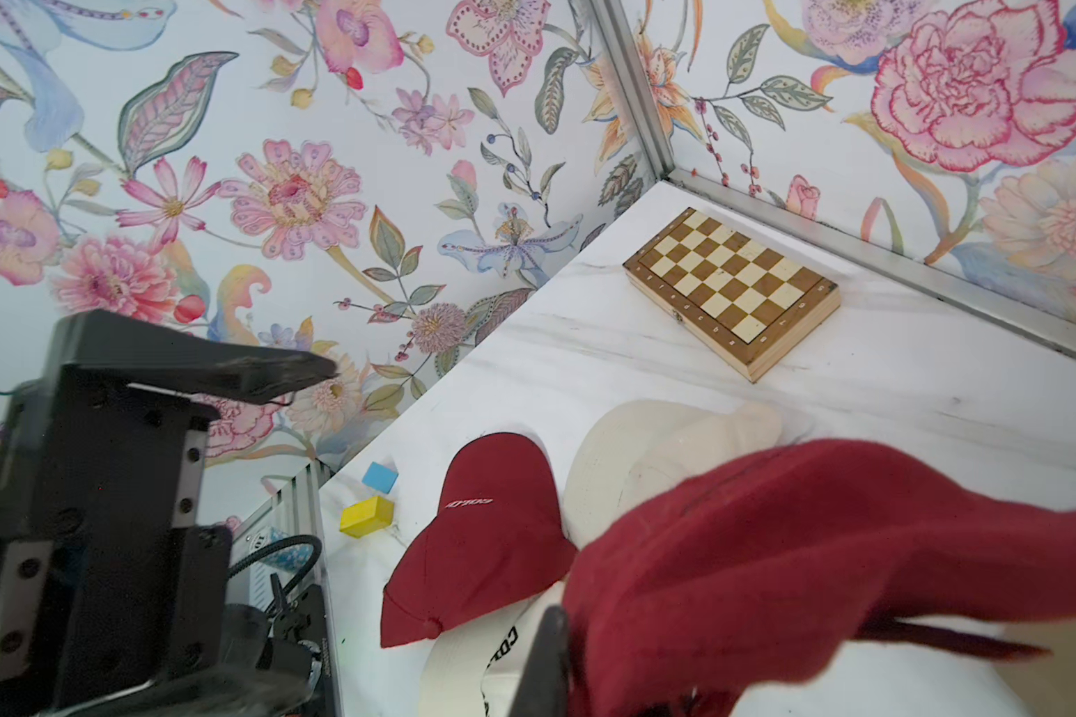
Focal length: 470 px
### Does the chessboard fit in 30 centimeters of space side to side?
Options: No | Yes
Yes

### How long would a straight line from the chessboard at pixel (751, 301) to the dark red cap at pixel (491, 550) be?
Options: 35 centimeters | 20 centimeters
35 centimeters

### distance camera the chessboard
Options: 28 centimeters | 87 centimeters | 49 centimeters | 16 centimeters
49 centimeters

